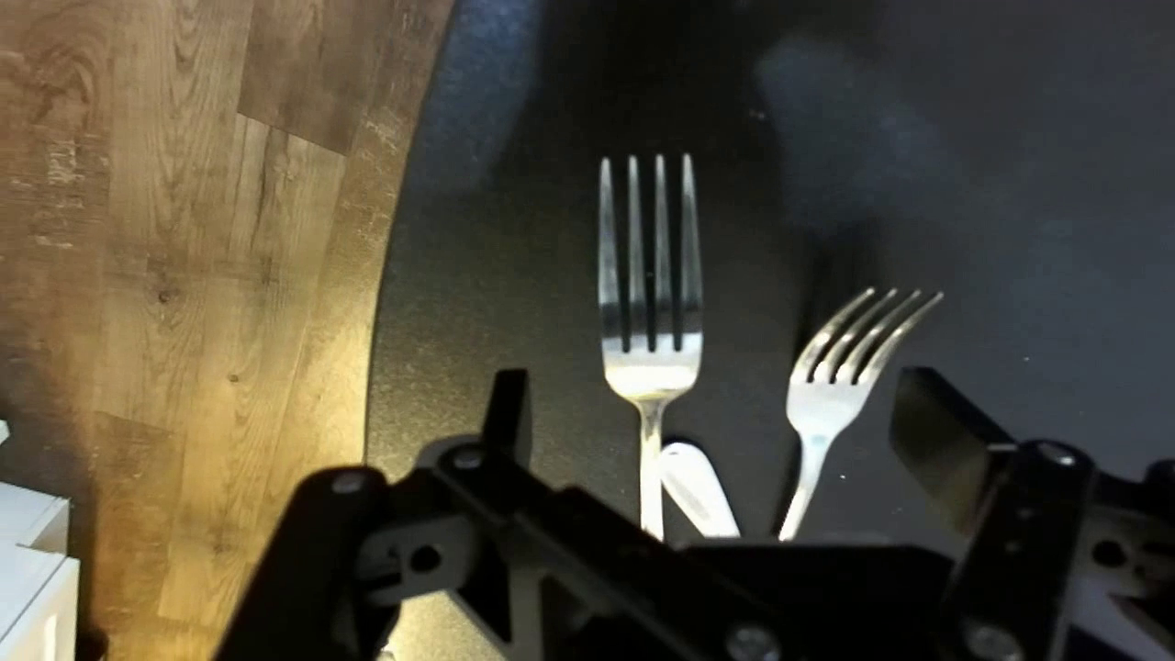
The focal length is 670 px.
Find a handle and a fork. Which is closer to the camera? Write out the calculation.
Handle: pixel (700, 491), depth ≈ 22.2 cm
Fork: pixel (652, 370), depth ≈ 17.7 cm
Compare the depths: 17.7 < 22.2
Closer to the camera: fork
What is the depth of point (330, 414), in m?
1.181
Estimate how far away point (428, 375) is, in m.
0.197
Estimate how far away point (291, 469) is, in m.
1.253
